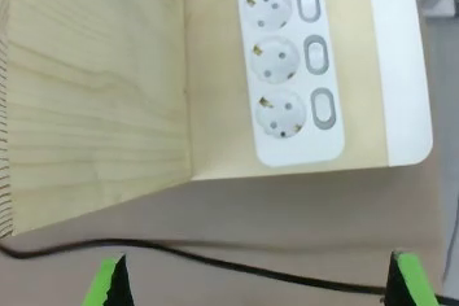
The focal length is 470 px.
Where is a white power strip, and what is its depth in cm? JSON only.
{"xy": [287, 56], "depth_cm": 35.8}
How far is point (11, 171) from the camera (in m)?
0.131
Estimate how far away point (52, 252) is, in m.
0.461
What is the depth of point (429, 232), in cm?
43.0
